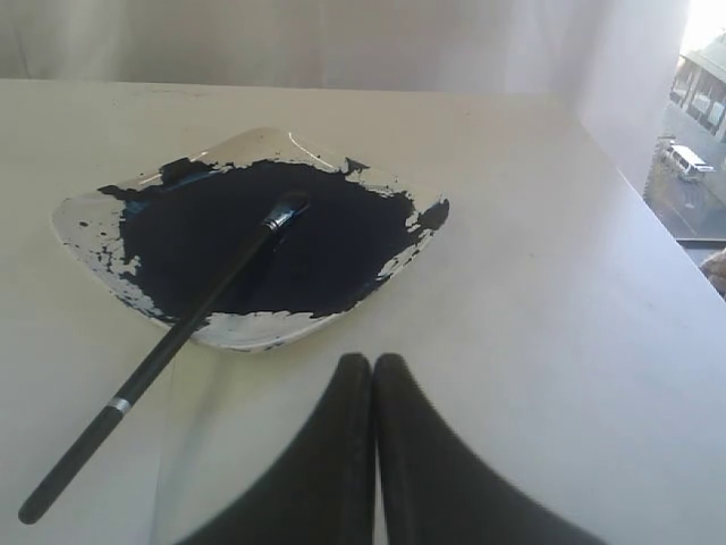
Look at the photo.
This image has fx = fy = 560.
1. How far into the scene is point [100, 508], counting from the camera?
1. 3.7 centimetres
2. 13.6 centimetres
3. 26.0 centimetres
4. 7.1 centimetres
3
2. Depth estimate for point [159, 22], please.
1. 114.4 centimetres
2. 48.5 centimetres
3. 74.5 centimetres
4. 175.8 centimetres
3
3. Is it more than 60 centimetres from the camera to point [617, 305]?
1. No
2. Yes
1
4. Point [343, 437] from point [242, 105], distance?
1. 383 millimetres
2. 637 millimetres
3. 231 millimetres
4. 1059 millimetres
2
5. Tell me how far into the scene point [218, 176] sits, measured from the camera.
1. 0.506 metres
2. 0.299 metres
1
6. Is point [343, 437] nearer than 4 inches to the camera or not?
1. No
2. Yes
2
